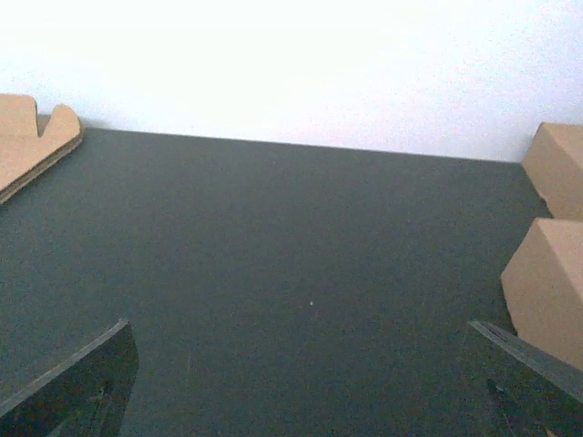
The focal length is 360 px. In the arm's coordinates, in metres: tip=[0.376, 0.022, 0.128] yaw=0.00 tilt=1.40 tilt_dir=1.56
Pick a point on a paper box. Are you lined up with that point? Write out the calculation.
Paper box: at (543, 273)
Where the gripper would land if lowered straight down: below the image
Error right in the image ≈ 0.158 m
Error up in the image ≈ 0.105 m
Image right, in the arm's axes = (cos(yaw), sin(yaw)) = (cos(0.00), sin(0.00)) = (1.000, 0.000)
Image up, in the arm's axes = (-sin(yaw), cos(yaw)) = (0.000, 1.000)
Move = error right × image right + error up × image up = 0.158 × (1.000, 0.000) + 0.105 × (0.000, 1.000) = (0.158, 0.105) m
New position = tip + move = (0.376, 0.022) + (0.158, 0.105) = (0.534, 0.127) m
Length of the move = √(0.158² + 0.105²) = 0.190 m
Lined up (within 0.02 m)? 0.190 ≥ 0.02, so no
